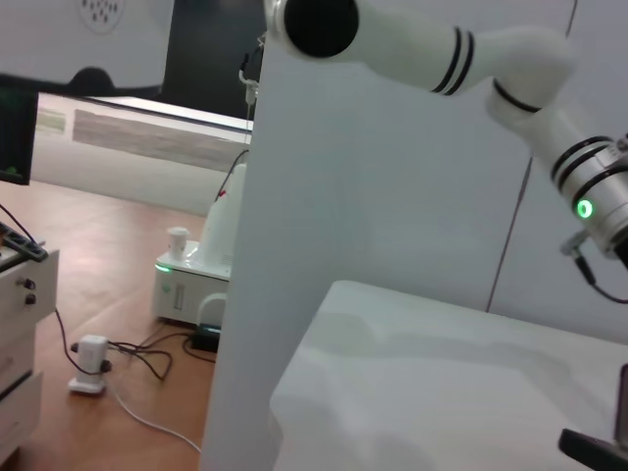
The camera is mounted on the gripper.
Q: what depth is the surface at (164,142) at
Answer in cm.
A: Looks like 609.5cm.
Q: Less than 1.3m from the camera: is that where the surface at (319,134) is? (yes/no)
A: Yes
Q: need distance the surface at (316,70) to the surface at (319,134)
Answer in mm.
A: Close to 88mm.
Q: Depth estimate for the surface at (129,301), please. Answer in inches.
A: It's roughly 100.6in from the lens.
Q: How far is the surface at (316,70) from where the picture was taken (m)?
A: About 0.819m.
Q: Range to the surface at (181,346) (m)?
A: It's about 2.262m away.
